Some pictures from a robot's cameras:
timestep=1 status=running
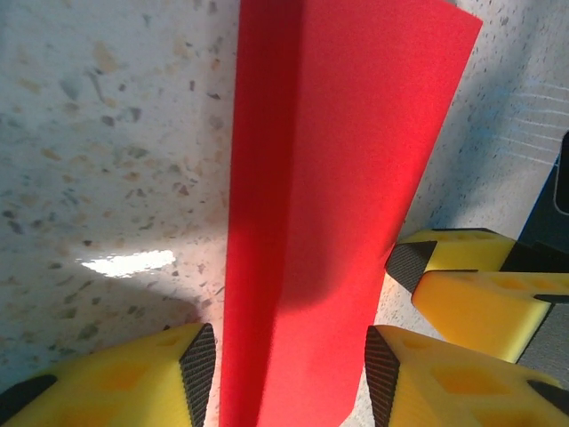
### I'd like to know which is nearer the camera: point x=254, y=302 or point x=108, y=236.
Point x=108, y=236.

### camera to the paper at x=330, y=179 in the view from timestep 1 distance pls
Close to 0.100 metres.

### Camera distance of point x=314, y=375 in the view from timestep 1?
Approximately 0.151 metres.

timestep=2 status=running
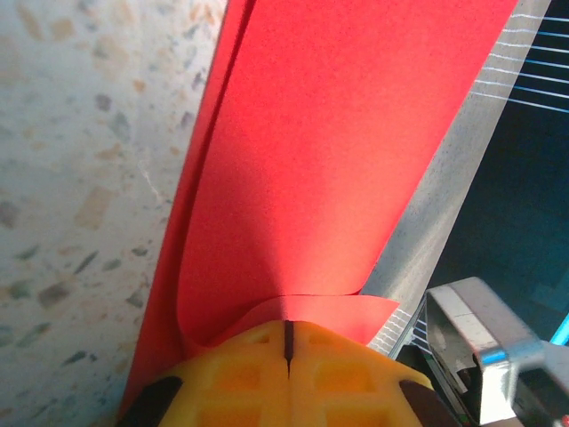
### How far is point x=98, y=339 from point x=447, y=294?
My estimate is 0.133 metres.

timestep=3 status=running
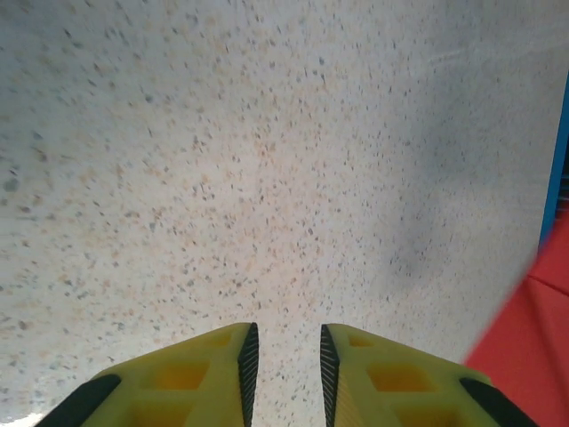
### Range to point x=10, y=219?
Roughly 0.127 metres.

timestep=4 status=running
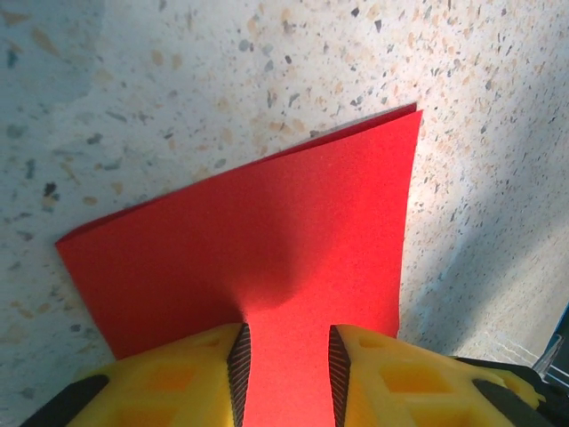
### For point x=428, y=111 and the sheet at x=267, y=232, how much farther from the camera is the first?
Point x=428, y=111 is 0.023 metres farther back.

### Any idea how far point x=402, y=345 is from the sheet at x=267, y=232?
It's about 0.040 metres.

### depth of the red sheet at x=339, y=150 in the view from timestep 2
0.078 metres or so.

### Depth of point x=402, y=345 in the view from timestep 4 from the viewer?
Close to 0.075 metres.

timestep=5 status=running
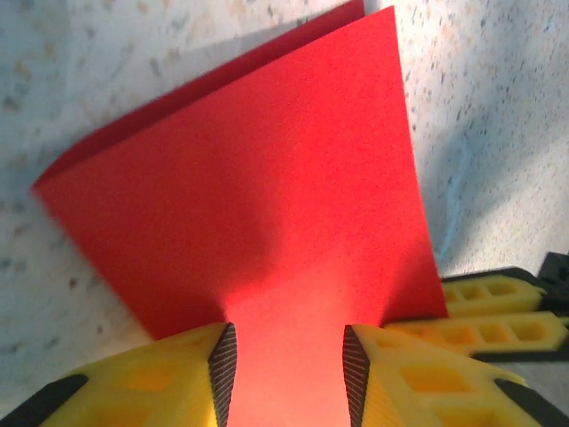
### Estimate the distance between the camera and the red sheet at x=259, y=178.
About 0.091 metres from the camera.

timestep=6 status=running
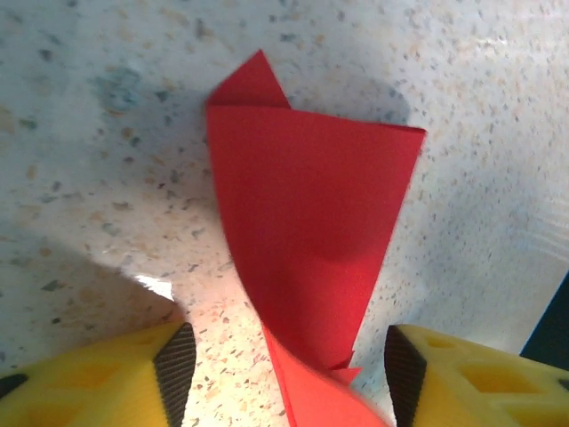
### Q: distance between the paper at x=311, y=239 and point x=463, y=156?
About 0.098 metres, straight-line.

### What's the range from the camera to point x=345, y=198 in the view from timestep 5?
I'd estimate 0.112 metres.

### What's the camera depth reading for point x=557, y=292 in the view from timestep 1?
It's 0.117 metres away.

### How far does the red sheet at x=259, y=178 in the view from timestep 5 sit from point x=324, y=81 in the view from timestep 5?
Approximately 0.032 metres.

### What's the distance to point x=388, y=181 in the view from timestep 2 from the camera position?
The depth is 0.103 metres.

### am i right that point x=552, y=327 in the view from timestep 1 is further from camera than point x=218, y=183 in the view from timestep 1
Yep

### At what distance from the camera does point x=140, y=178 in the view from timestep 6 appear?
Depth: 0.072 metres.

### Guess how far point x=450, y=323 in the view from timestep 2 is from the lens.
Its depth is about 0.135 metres.

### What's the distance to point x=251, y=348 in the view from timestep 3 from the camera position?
0.080 metres or so.

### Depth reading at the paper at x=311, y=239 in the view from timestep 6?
Around 0.104 metres.

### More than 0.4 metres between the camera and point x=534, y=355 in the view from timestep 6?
Yep

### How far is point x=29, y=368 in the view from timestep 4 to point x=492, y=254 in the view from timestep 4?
Just about 0.214 metres.

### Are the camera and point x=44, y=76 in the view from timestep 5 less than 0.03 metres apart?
Nope

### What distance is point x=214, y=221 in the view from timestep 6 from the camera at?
Its depth is about 0.087 metres.

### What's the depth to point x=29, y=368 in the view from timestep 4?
Looks like 0.063 metres.

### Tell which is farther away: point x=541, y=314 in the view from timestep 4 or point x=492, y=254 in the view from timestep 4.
Probably point x=541, y=314 in the view from timestep 4.

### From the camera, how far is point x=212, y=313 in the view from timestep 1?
0.096 metres.

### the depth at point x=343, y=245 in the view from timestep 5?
I'd say 0.119 metres.

